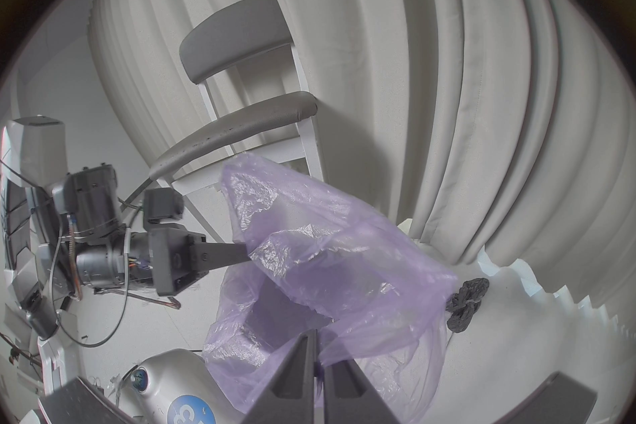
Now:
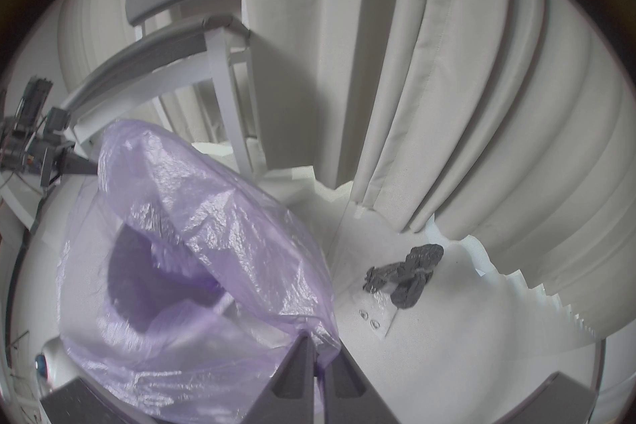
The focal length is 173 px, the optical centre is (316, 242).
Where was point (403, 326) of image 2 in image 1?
[456, 348]
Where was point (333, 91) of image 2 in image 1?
[391, 150]
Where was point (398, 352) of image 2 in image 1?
[452, 370]
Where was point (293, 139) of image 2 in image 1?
[356, 185]
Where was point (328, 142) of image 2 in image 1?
[388, 190]
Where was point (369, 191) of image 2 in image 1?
[425, 230]
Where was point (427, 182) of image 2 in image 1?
[476, 223]
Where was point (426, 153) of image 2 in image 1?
[473, 200]
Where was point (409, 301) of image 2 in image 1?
[462, 327]
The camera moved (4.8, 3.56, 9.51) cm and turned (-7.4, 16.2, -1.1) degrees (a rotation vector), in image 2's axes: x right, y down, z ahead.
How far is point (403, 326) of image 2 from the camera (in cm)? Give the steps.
Same point in image 1: (456, 348)
Lens distortion: too large to triangulate
Depth: about 34.9 cm
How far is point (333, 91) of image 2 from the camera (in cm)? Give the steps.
Same point in image 1: (391, 150)
Lens distortion: too large to triangulate
Depth: about 28.7 cm
